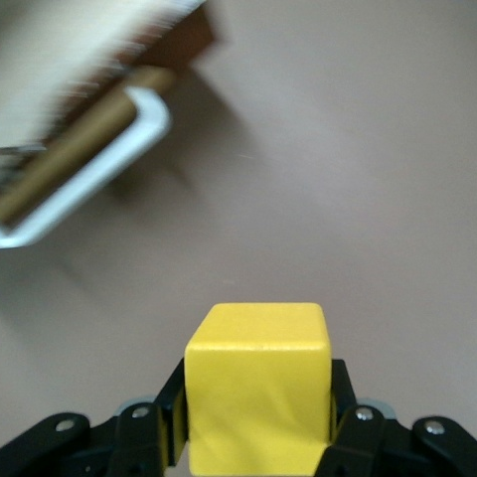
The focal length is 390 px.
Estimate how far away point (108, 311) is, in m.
0.440
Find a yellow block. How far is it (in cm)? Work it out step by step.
Location: (258, 358)
Opposite edges: (186, 389), (329, 389)
Span in pixels = 329 − 186 = 143 px
Actual span ≈ 5.0 cm
Depth = focal length × actual span / span in pixels = 390 × 5.0 / 143 = 13.6 cm
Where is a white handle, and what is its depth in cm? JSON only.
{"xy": [152, 121], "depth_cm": 29.1}
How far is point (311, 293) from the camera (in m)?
0.437
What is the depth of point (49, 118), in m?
0.261
